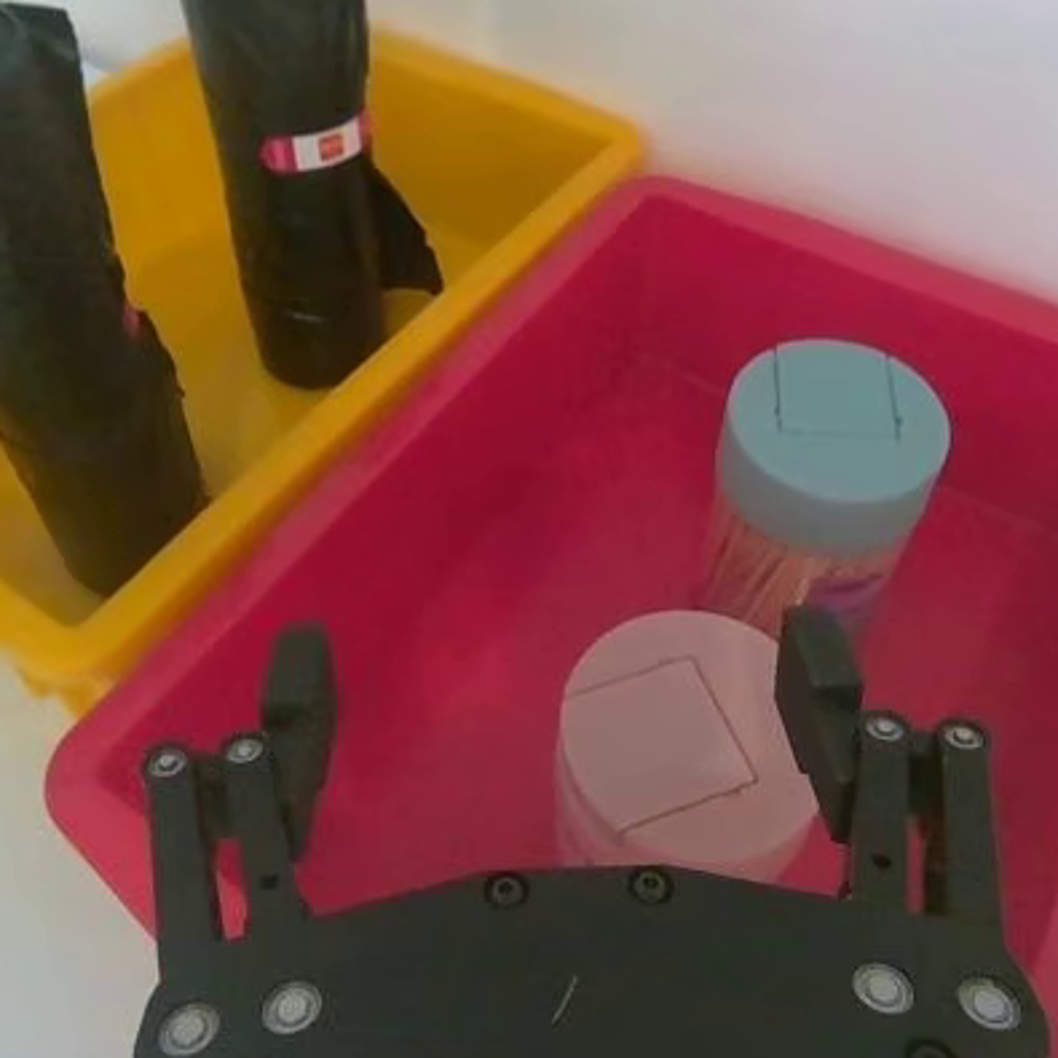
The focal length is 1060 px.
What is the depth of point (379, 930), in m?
0.11
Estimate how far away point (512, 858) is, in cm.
25.5
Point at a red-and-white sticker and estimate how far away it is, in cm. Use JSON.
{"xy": [322, 148], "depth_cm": 28.9}
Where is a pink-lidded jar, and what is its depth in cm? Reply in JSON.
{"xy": [687, 732], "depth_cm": 18.6}
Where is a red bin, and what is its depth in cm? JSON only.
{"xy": [459, 483], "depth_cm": 28.3}
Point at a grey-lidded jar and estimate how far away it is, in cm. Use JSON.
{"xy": [831, 437], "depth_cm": 23.0}
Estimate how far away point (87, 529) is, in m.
0.28
